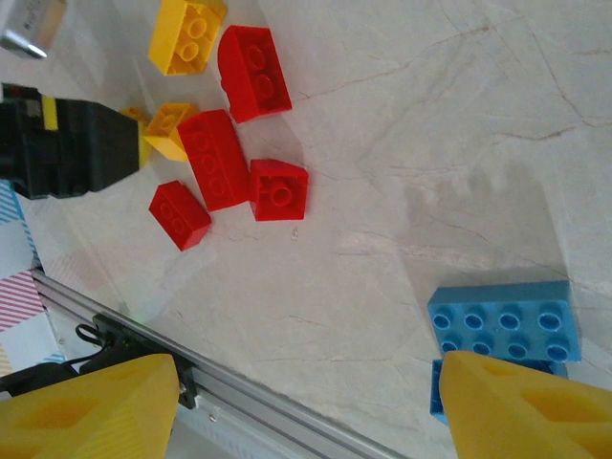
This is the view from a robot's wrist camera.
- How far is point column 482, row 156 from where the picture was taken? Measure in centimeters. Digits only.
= 17.7
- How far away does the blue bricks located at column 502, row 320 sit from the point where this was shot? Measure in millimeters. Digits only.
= 176
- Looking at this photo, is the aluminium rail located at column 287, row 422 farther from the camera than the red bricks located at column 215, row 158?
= Yep.
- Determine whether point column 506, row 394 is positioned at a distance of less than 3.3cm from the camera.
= Nope.
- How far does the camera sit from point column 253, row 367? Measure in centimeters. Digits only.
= 34.9
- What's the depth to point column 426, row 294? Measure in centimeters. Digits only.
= 21.9
